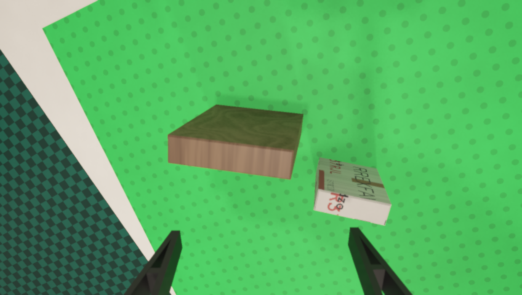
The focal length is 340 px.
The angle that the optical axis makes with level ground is 70 deg.
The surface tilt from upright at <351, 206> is 90 deg.
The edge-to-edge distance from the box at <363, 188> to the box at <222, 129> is 2 centimeters.
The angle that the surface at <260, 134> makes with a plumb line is 0 deg.
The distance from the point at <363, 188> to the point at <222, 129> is 9 centimeters.
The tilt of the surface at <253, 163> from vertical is 90 deg.
